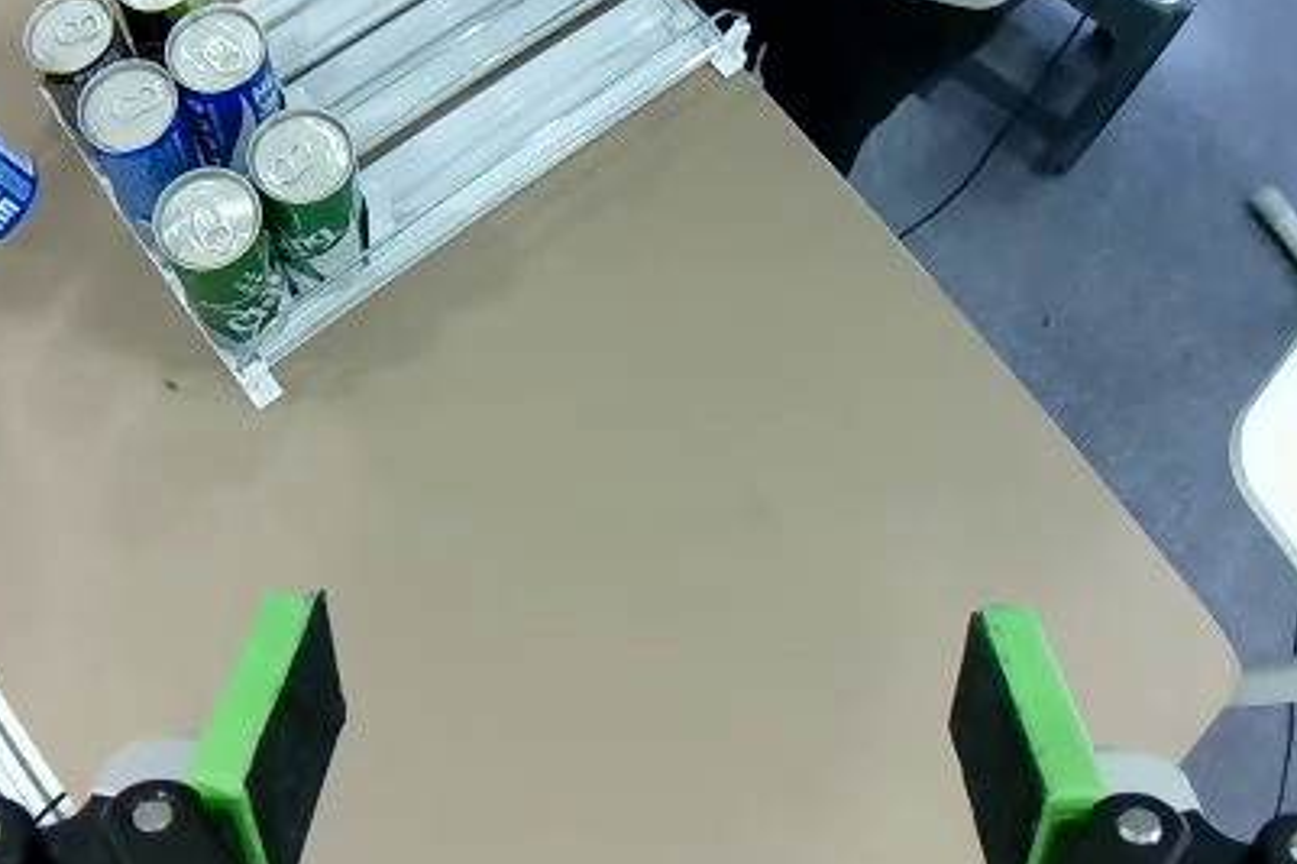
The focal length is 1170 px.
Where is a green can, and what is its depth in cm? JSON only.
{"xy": [299, 160], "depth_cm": 53.6}
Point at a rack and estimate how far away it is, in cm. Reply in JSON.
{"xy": [451, 1], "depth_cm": 73.0}
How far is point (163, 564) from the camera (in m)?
0.598
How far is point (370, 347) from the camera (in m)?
0.655
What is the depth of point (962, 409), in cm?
69.6
